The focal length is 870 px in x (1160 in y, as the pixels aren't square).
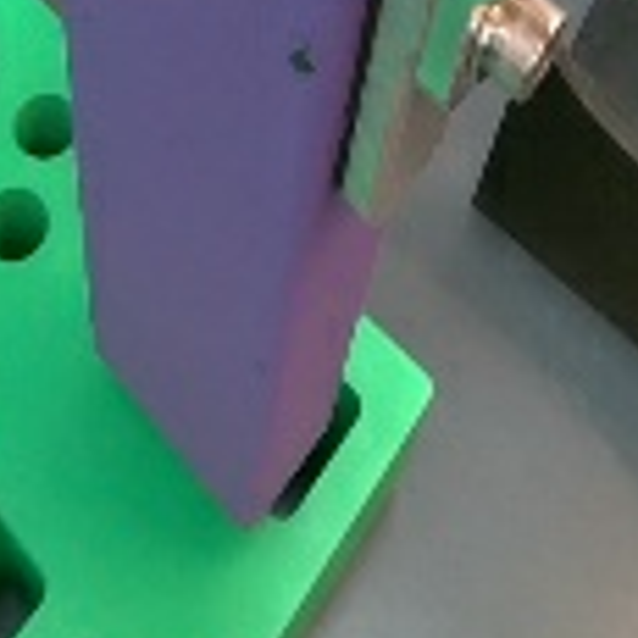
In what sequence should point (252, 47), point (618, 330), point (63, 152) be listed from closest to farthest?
point (252, 47) → point (63, 152) → point (618, 330)

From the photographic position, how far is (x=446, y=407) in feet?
1.030

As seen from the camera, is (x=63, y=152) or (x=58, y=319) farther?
(x=63, y=152)

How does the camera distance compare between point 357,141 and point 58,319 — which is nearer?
point 357,141

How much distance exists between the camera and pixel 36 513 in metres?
0.223

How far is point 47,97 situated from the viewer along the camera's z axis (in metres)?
0.280

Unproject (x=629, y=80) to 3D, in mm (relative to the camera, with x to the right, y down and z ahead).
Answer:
(129, -76, 381)

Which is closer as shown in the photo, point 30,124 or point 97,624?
point 97,624

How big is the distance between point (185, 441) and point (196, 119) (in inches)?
3.67

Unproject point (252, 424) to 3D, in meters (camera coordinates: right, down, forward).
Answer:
(-0.015, 0.017, 0.188)

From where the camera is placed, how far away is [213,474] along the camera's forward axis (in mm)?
219

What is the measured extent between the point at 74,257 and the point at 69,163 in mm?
28

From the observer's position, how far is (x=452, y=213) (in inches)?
13.76

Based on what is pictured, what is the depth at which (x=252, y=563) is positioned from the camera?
0.228 m

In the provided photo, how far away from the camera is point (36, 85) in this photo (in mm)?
279

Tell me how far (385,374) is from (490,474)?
0.068 m

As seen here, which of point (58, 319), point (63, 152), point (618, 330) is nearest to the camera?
point (58, 319)

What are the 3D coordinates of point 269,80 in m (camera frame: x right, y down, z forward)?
(-0.007, -0.026, 0.125)

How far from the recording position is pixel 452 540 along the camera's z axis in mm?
294

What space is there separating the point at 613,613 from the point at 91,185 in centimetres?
19.8

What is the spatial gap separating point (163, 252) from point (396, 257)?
171 mm

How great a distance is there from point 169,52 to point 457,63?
50 mm

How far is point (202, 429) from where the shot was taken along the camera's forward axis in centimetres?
21.0
